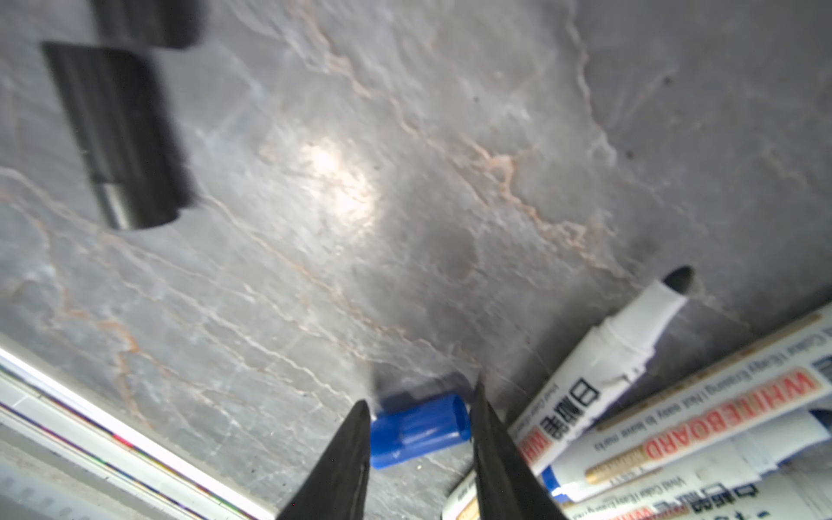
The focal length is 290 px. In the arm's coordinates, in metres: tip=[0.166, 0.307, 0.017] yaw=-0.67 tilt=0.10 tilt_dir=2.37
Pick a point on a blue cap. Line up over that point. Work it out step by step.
Blue cap: at (416, 430)
Where the gripper would land: (418, 416)
Error right in the image ~ 0.000 m
Error up in the image ~ -0.004 m
Image right, in the arm's axes = (cos(yaw), sin(yaw)) = (cos(-0.67), sin(-0.67)) = (0.784, -0.621)
Image up, in the arm's axes = (-sin(yaw), cos(yaw)) = (0.621, 0.784)
Move = error right * image right + error up * image up = 0.000 * (0.784, -0.621) + (-0.004) * (0.621, 0.784) = (-0.002, -0.003) m
Goal = tip + move = (0.166, 0.307) + (-0.002, -0.003) = (0.164, 0.304) m
Length of the move = sqrt((-0.002)**2 + (-0.003)**2) = 0.004 m
Lined up before moving (within 0.02 m)? 0.004 < 0.02, so yes
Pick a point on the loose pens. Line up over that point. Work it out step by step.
Loose pens: at (675, 405)
Where the gripper would land: (418, 416)
Error right in the image ~ 0.071 m
Error up in the image ~ 0.017 m
Image right, in the arm's axes = (cos(yaw), sin(yaw)) = (cos(-0.67), sin(-0.67)) = (0.784, -0.621)
Image up, in the arm's axes = (-sin(yaw), cos(yaw)) = (0.621, 0.784)
Move = error right * image right + error up * image up = 0.071 * (0.784, -0.621) + 0.017 * (0.621, 0.784) = (0.066, -0.031) m
Goal = tip + move = (0.166, 0.307) + (0.066, -0.031) = (0.232, 0.276) m
Length of the move = sqrt(0.066**2 + (-0.031)**2) = 0.073 m
Lined up before moving (within 0.02 m)? 0.073 >= 0.02, so no
